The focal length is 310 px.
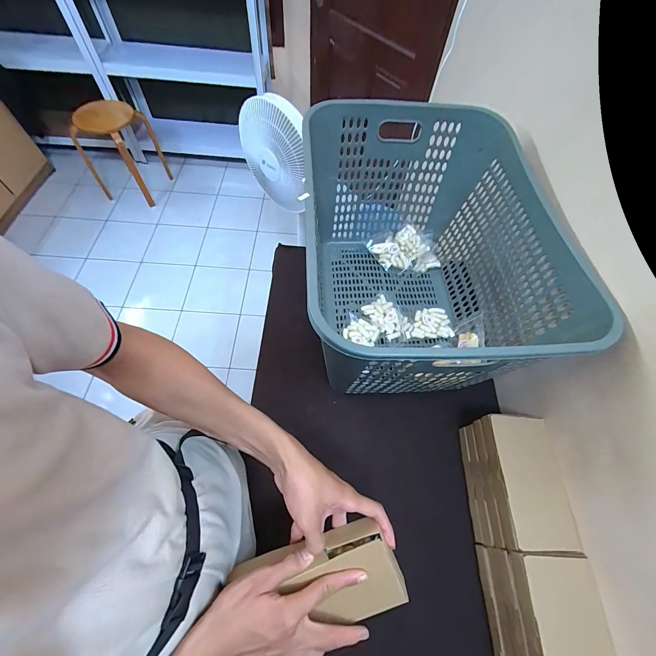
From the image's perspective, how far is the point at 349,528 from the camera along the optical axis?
1.295ft

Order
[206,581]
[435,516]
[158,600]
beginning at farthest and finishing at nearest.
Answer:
1. [435,516]
2. [206,581]
3. [158,600]

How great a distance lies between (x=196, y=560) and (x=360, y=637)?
21.6cm

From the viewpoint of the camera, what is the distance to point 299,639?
330 mm

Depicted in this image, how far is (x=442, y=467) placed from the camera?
658 mm

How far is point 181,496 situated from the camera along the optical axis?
330mm

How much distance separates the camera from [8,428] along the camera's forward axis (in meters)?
0.183

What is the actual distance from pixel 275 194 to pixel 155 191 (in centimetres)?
166.0

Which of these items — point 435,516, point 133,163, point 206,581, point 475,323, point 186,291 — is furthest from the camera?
point 133,163

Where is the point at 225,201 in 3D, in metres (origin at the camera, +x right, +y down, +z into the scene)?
(-0.707, -0.871, 2.147)

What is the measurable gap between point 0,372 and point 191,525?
0.244m

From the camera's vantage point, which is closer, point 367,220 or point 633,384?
point 633,384

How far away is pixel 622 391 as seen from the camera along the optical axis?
43.3 cm

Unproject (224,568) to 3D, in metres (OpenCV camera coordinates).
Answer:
(-0.125, 0.291, 0.377)

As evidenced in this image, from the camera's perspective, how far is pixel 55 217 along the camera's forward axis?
81.00 inches

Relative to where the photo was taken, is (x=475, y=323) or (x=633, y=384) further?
(x=475, y=323)

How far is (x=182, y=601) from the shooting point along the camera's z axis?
0.314m

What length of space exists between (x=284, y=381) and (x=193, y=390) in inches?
13.41

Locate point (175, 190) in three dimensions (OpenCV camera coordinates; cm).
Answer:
(-109.7, -98.8, 224.5)

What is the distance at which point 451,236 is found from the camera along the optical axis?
838mm

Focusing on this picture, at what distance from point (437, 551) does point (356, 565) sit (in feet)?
1.125

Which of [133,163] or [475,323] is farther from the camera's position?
[133,163]

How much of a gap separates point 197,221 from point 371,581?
210.5 cm
